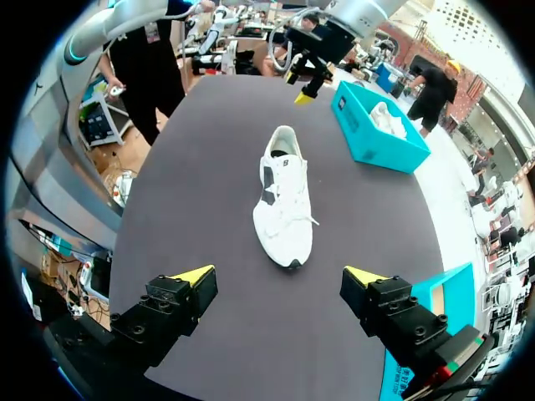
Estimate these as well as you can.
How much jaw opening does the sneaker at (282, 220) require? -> The true width of the sneaker at (282, 220) is 9.8 cm.
